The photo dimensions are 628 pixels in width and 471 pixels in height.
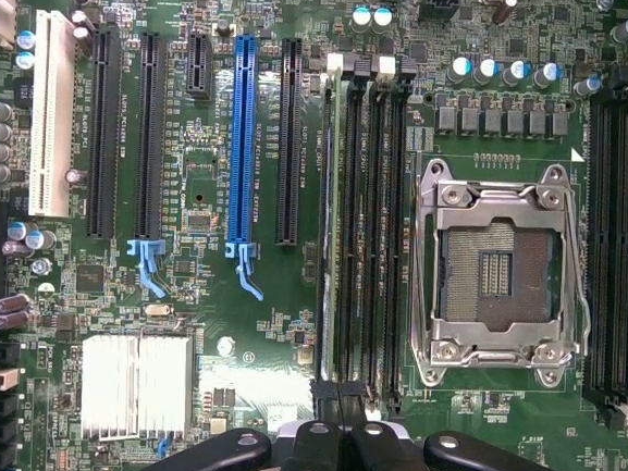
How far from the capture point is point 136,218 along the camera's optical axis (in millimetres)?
187

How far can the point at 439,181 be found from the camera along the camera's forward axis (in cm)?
19.4

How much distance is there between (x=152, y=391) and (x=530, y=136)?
0.20 m

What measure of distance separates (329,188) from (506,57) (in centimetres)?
10.4

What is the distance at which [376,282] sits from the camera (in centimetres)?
19.2

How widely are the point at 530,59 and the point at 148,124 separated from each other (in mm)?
178

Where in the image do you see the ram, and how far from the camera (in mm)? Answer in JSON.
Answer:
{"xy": [336, 231], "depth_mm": 193}

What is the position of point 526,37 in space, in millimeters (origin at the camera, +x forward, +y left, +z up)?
(198, -99, 93)

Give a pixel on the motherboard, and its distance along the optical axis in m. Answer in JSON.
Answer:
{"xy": [241, 351], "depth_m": 0.192}

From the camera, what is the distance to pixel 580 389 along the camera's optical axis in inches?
7.77

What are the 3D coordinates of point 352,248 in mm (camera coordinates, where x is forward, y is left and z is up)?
(192, -17, -6)

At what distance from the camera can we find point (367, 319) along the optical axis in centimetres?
19.2

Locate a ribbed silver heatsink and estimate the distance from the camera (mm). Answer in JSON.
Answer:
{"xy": [137, 382], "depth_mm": 181}

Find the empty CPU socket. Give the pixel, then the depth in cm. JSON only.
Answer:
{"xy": [497, 274], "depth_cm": 19.4}

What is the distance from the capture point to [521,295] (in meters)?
0.19

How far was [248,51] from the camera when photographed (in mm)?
186

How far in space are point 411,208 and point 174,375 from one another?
0.417 feet

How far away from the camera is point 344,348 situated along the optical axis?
191mm
